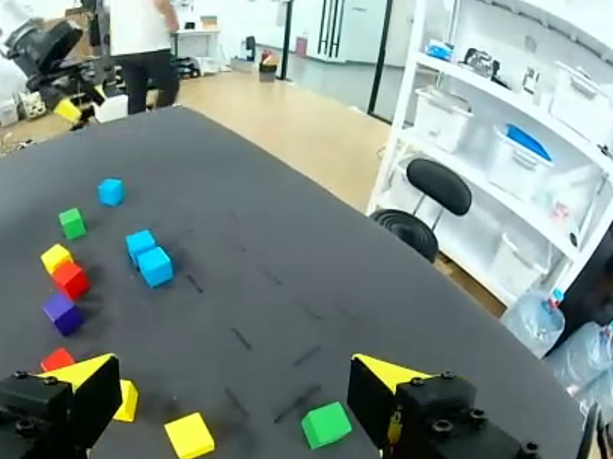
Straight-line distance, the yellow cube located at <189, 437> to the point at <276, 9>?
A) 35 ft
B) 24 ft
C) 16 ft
C
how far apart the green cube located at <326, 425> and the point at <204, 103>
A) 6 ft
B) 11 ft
B
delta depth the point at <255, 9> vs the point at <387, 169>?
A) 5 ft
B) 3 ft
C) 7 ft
C
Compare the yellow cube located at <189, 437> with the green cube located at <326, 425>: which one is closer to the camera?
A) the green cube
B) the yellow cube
B
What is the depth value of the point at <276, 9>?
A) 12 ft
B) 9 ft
A
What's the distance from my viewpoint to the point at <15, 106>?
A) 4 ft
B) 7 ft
B
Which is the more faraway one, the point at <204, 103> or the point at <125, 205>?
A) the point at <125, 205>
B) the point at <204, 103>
B
